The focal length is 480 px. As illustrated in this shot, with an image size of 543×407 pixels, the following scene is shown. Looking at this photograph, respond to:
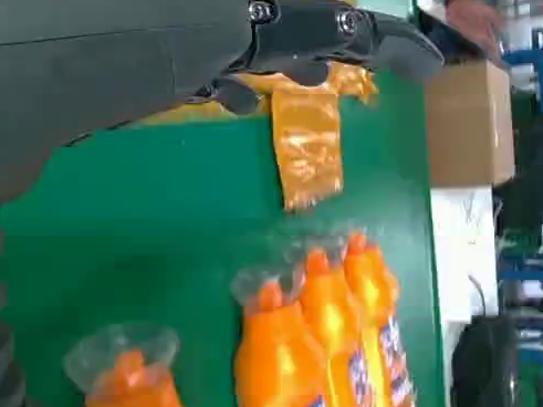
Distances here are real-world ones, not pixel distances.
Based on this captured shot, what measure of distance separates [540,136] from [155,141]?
6.364 feet

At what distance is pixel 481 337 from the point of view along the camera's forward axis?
91.9cm

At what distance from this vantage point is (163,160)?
0.353m

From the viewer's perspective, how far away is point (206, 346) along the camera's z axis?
385 mm

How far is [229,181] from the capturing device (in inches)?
16.19

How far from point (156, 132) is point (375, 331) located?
0.314 metres

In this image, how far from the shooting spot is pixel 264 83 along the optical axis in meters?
0.447

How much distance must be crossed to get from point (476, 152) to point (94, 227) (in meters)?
0.664

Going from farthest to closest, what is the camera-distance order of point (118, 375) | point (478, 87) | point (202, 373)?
point (478, 87)
point (202, 373)
point (118, 375)

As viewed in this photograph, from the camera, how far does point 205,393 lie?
38.2cm

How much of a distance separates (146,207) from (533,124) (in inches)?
77.33

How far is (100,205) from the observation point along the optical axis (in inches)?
12.18

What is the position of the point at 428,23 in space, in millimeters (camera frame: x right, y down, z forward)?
(263, -302, 781)

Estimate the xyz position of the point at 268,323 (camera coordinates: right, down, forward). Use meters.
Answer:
(-0.002, 0.096, 0.388)

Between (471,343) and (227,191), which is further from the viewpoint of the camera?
(471,343)

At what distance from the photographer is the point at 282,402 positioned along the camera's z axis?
1.224ft

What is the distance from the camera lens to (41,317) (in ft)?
0.910

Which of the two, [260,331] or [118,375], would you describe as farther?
[260,331]

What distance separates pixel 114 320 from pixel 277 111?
0.241 m

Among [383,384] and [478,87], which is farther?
[478,87]

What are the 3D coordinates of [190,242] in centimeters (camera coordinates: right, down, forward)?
(-6.0, 3.0, 37.3)

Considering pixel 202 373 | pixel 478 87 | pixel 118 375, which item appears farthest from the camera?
pixel 478 87
